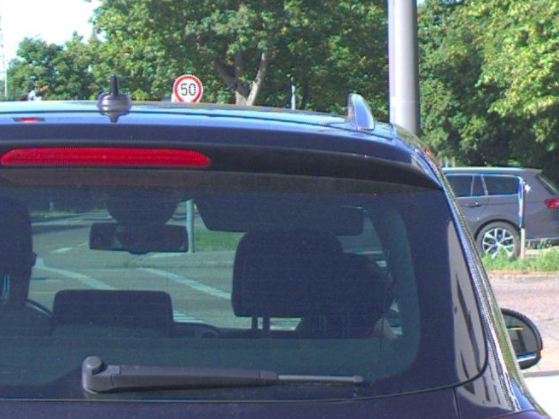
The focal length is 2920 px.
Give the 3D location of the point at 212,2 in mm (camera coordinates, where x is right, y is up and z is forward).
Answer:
(-1572, 4769, 67834)

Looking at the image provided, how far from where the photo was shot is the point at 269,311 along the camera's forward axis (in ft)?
15.7

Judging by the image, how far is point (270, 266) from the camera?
476cm

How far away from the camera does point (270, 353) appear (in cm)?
475

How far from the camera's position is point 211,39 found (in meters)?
72.1

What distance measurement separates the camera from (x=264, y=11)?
67.7 meters

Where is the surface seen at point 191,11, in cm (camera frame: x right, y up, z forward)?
(-206, 460, 6838)

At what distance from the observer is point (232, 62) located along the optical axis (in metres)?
68.7

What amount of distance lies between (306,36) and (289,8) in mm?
1879

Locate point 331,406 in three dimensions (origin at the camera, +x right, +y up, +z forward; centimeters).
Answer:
(8, -32, 474)

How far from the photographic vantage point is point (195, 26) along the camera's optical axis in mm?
68278

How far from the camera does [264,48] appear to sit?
6974cm

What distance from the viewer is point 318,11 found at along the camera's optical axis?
2672 inches
